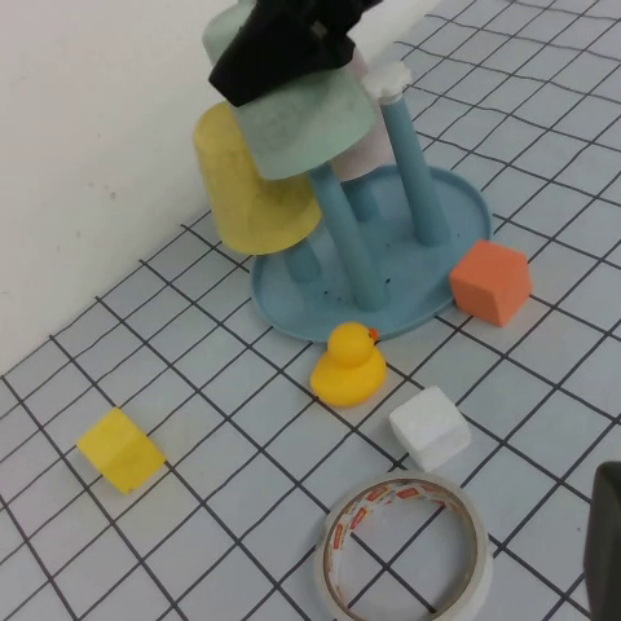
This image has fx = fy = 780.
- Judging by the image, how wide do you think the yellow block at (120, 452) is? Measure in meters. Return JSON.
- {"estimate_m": 0.048}
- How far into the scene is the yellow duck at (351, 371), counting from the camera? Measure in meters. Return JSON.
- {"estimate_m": 0.491}
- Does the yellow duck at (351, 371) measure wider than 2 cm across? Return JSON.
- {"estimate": true}
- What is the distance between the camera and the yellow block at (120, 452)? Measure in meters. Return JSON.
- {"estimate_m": 0.493}
